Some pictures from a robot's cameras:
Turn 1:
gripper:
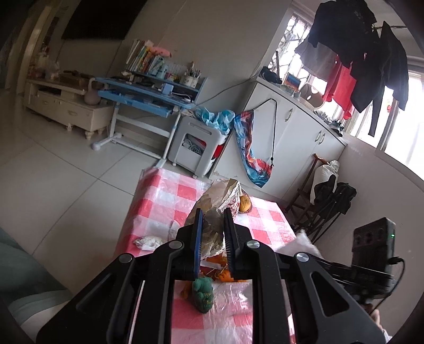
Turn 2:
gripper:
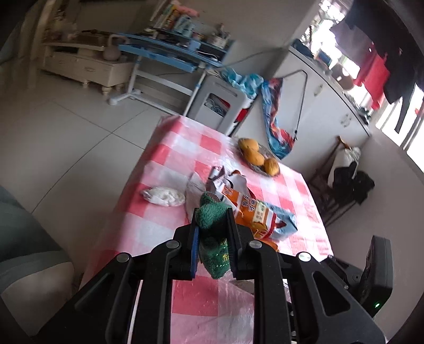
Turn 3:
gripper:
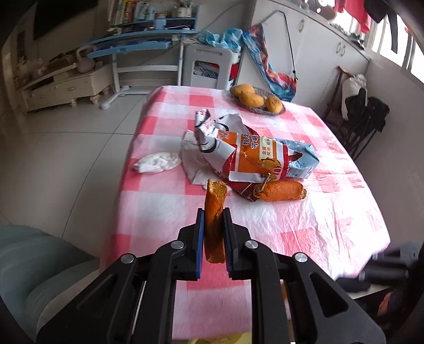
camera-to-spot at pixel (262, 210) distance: 18.7 centimeters
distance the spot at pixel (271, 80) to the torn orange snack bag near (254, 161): 111.9 centimeters
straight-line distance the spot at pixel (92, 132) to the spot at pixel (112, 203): 58.4 centimeters
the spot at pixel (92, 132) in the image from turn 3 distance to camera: 82.9 centimeters
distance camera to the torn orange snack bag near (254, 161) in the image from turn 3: 17.8 centimeters
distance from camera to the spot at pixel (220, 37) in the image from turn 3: 82.1 centimeters
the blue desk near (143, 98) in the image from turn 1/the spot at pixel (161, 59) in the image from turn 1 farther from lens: the spot at pixel (161, 59) in the image from turn 1
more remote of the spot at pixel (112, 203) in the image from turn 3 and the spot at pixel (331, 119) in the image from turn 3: the spot at pixel (331, 119) in the image from turn 3
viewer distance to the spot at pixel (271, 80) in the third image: 99.6 centimeters
